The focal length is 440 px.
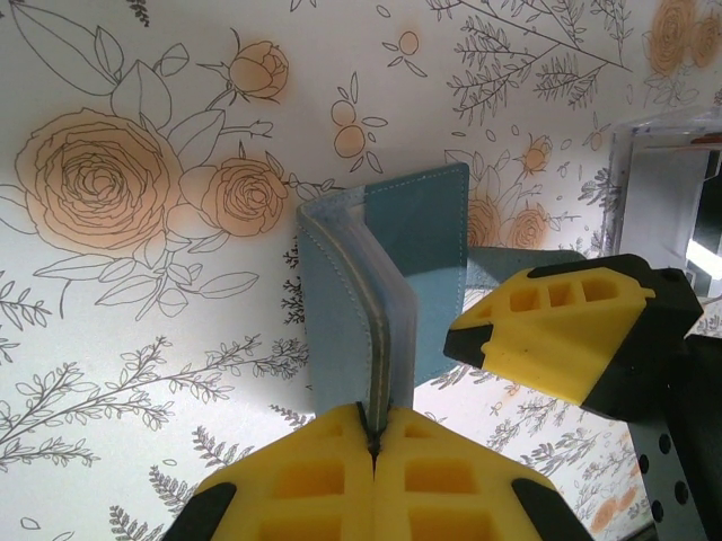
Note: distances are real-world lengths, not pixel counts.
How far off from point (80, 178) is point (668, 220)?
0.28 metres

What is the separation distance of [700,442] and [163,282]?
0.17 meters

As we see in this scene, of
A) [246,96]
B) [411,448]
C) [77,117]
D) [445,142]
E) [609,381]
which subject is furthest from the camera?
[445,142]

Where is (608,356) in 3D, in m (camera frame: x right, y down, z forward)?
(0.083, 0.029, 0.149)

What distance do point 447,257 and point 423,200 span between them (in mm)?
30

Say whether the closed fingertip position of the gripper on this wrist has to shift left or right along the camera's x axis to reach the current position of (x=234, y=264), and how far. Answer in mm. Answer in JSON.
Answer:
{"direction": "left", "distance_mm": 47}

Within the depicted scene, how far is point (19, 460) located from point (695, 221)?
0.32 meters

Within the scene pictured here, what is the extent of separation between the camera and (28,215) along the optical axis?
0.12 metres

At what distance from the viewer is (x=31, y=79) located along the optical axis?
4.29 inches

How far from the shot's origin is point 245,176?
0.14 m

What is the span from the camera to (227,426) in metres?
0.17

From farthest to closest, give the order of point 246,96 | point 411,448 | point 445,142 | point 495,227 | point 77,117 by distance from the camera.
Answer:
1. point 495,227
2. point 445,142
3. point 246,96
4. point 77,117
5. point 411,448

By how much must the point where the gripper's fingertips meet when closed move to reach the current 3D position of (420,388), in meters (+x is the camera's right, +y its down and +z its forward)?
(0.026, 0.024, 0.125)

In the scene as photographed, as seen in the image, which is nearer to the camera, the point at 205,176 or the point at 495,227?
the point at 205,176

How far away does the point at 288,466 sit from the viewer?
69 mm

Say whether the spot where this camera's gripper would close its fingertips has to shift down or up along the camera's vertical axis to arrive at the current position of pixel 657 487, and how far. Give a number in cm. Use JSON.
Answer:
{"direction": "down", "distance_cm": 3.8}

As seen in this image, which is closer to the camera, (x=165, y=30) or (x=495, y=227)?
(x=165, y=30)

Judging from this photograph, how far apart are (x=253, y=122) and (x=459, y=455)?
0.12 m

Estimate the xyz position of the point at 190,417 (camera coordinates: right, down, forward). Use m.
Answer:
(-0.063, 0.053, 0.159)

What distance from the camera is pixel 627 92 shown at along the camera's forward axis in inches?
9.31

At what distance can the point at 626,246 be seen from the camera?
26.1cm

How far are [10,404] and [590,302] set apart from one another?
180mm

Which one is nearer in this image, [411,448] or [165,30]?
[411,448]

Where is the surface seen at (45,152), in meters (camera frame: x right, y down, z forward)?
(-0.084, -0.031, 0.115)

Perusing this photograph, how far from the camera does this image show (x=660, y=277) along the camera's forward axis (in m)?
0.14

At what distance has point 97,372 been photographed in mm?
137

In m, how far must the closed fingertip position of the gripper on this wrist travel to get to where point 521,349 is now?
0.08
